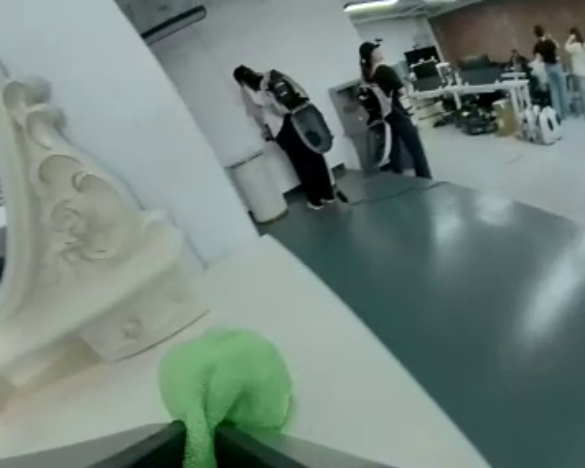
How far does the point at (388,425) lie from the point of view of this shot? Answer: 12 centimeters
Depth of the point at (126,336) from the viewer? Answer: 23 centimeters
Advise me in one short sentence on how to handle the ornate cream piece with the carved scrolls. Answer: Wipe gently around the raised carvings so they don't get chipped.
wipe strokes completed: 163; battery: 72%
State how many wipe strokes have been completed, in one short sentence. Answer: 163 wipe strokes have been completed.
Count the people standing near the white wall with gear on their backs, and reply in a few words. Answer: Two people
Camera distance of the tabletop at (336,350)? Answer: 18 centimeters
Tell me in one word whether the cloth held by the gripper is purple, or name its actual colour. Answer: Green
